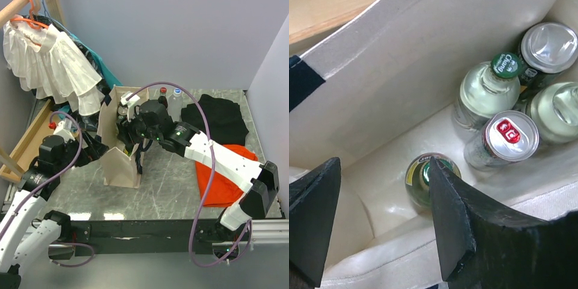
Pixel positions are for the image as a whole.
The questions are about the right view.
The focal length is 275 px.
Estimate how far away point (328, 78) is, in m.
0.20
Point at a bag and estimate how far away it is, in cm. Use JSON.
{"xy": [394, 69], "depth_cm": 23.8}
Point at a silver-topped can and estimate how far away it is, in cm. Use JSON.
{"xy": [549, 46], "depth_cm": 26.9}
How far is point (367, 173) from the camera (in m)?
0.41
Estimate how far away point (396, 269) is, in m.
0.16
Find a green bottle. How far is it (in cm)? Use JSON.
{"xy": [419, 178], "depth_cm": 26.7}
